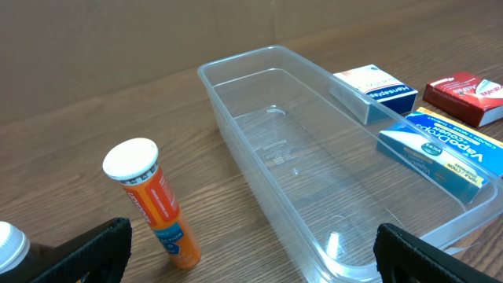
(1) Which direction of camera yaw, left or right, would take the red box at [467, 95] farther from the middle of the image?
Solution: left
(2) Which side of centre would the container at [332, 188] appear on in a copy of this photo wrongly mirrored left-to-right once, right or left?
Solution: left
(3) After a horizontal flip of this frame, like a selfie preview, where would the container at [332, 188] appear: right or left?
Solution: left
